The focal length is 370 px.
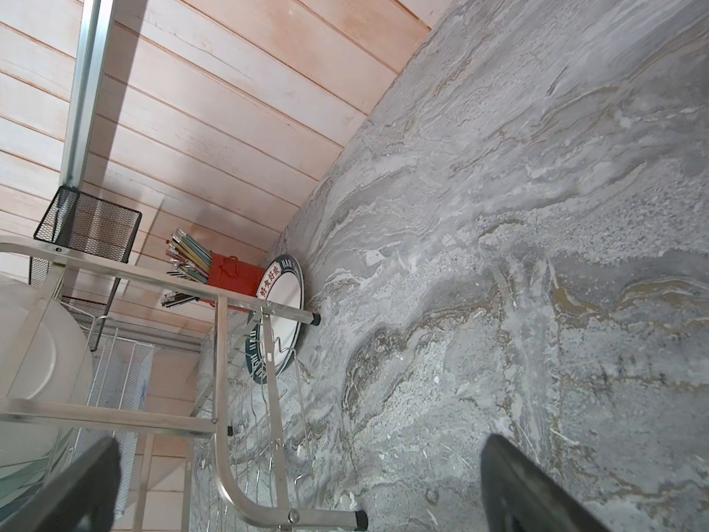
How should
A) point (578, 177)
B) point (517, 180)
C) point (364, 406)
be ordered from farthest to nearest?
1. point (364, 406)
2. point (517, 180)
3. point (578, 177)

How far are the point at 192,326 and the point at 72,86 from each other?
2.159ft

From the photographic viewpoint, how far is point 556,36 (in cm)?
33.8

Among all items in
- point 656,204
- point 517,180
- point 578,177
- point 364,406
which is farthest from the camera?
point 364,406

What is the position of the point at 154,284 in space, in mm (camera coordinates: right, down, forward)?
(-232, 20, 398)

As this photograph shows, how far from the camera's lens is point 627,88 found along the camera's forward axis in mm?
284

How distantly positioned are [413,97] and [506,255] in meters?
0.25

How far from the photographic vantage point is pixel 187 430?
1.029 ft

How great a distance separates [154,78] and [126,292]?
0.53m

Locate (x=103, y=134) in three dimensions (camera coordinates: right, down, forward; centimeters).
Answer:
(-40.8, -20.0, 53.5)

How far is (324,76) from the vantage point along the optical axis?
0.53 metres

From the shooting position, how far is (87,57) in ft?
1.35

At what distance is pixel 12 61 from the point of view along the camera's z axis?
0.43 metres

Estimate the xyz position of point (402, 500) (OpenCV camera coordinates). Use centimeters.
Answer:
(3.8, 19.2, 34.5)

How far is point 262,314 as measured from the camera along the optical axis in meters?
0.48

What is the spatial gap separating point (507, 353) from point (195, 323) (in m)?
0.85

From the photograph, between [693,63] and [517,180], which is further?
[517,180]

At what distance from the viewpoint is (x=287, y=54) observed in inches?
19.68

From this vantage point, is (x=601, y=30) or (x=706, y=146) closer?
(x=706, y=146)

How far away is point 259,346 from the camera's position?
630 mm

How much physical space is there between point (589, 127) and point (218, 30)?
437 mm

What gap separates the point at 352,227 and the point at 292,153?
0.638 feet

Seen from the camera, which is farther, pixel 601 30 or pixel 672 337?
pixel 601 30
